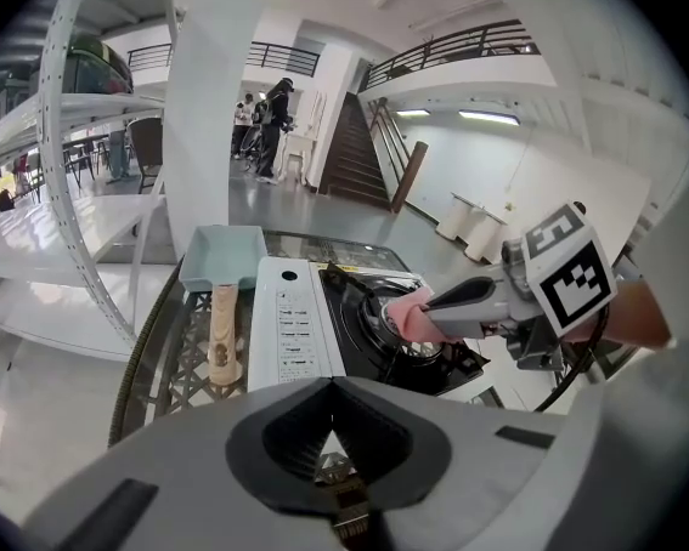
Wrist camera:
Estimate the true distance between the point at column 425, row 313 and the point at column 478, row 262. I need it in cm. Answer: About 312.6 cm.
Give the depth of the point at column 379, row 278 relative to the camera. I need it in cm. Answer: Estimated at 32.5 cm.
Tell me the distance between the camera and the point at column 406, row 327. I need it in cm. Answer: The point at column 406, row 327 sits about 20.0 cm away.
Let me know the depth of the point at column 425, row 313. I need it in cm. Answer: Estimated at 19.8 cm.
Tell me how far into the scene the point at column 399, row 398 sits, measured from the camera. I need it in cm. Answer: The depth is 7.4 cm.
